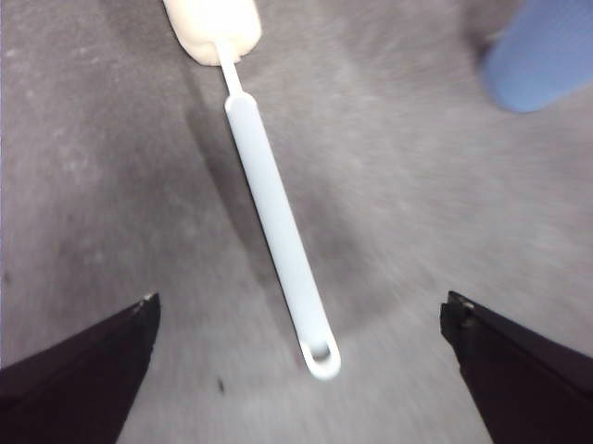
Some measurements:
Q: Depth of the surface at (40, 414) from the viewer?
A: About 3.1 inches
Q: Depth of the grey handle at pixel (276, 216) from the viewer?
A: About 9.3 inches
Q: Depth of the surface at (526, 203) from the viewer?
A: About 11.6 inches
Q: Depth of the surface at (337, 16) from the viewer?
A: About 12.3 inches
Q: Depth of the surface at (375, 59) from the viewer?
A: About 12.1 inches
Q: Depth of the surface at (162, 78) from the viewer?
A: About 10.6 inches
